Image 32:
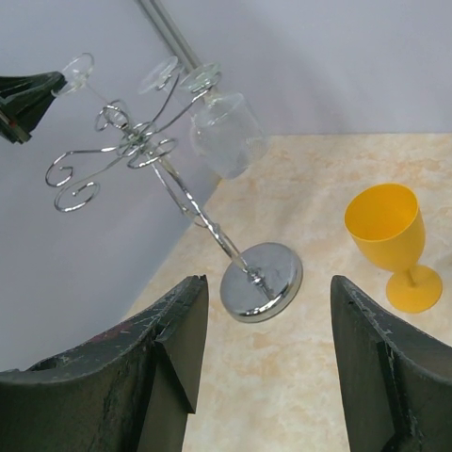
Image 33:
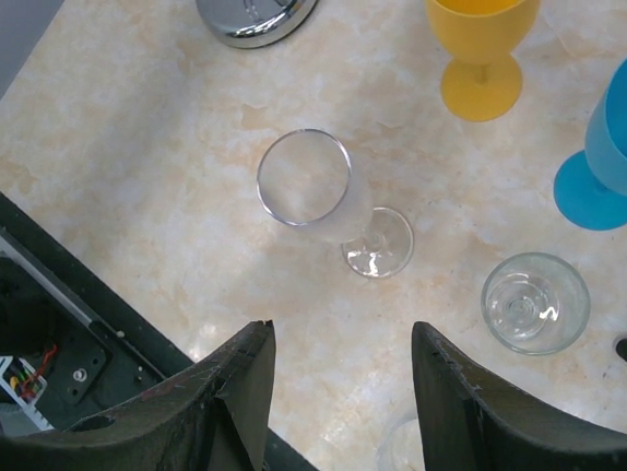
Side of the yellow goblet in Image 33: right.
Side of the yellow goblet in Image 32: right.
